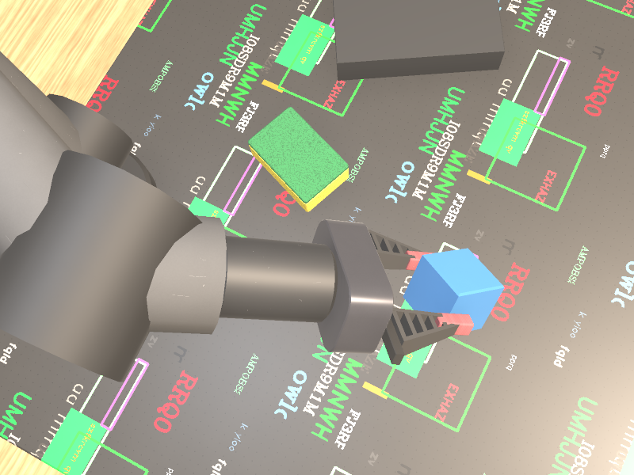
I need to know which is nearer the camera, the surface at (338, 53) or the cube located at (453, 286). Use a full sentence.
Looking at the surface at (338, 53) and the cube located at (453, 286), what sits nearer the lens is the cube located at (453, 286).
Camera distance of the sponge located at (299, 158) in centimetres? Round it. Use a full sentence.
Measured from the camera, the sponge located at (299, 158) is 77 cm away.
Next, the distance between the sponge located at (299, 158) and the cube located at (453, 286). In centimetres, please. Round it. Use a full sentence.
Measured in 3D, the distance from the sponge located at (299, 158) to the cube located at (453, 286) is 34 cm.
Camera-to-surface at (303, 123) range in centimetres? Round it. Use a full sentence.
From the lens, the surface at (303, 123) is about 78 cm away.
